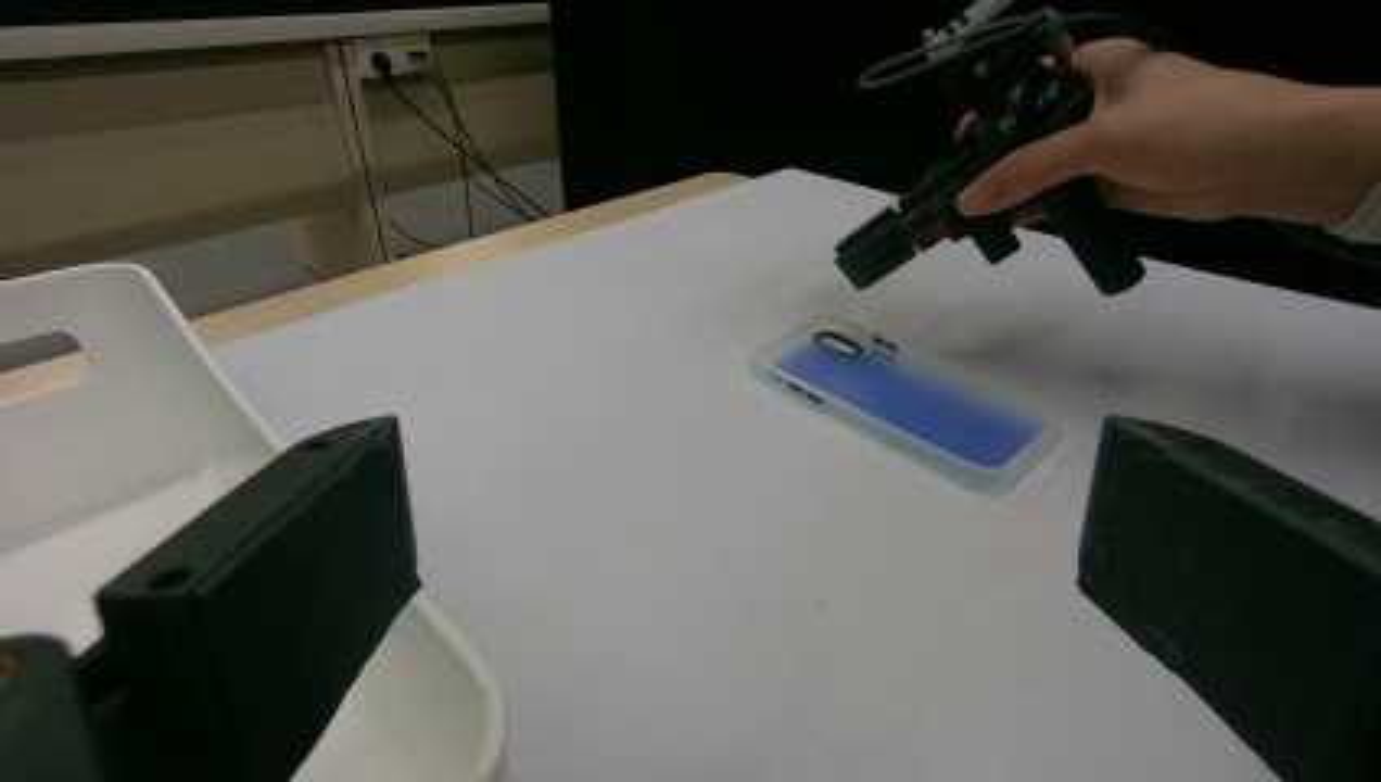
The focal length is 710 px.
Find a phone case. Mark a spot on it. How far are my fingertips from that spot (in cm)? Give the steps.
Where the fingertips would meet: at (748, 437), depth ≈ 11.4 cm
Phone case: at (913, 402), depth ≈ 36.9 cm
Forward = object depth − fingertip depth = 36.9 − 11.4 = 25.5 cm
Right of the fingertips ≈ 10.8 cm
Down from the fingertips ≈ -0.1 cm
Total distance = √(forward² + right² + down²) = √(25.5² + 10.8² + (-0.1)²) = 27.7 cm
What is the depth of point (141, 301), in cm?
26.5
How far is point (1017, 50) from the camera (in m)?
0.307
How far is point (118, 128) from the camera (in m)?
1.236
